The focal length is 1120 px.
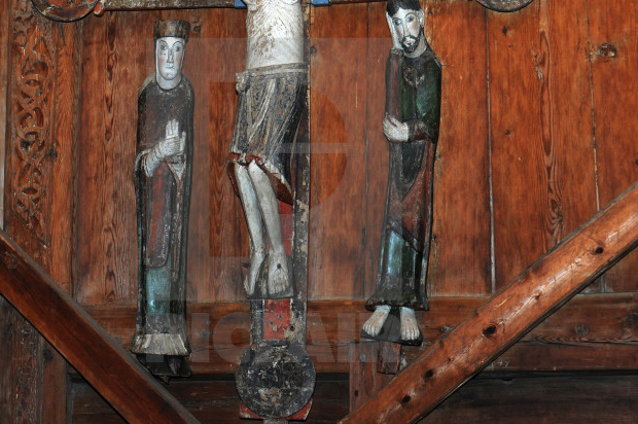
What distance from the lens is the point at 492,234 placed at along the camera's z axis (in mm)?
4338

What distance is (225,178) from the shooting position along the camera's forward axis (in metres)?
4.55

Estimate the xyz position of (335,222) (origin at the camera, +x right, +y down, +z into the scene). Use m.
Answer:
(0.07, 0.04, 4.44)

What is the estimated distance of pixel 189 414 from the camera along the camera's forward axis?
424cm

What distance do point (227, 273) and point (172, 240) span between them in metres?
0.31

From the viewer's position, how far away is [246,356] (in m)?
4.19

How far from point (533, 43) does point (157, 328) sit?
1.82 meters

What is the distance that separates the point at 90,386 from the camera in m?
4.51

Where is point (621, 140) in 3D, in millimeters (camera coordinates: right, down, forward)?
(1145, -273, 4302)

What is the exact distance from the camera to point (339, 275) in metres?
4.43

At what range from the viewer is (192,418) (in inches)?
166

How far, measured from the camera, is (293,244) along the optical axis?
425 centimetres

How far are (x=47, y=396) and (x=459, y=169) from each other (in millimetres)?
1863

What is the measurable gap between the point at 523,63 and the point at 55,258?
2031 millimetres

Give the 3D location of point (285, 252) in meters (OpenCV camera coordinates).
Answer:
(-0.13, 0.15, 4.21)

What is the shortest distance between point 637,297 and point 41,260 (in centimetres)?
233

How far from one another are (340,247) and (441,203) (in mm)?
433

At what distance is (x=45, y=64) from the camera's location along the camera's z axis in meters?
4.65
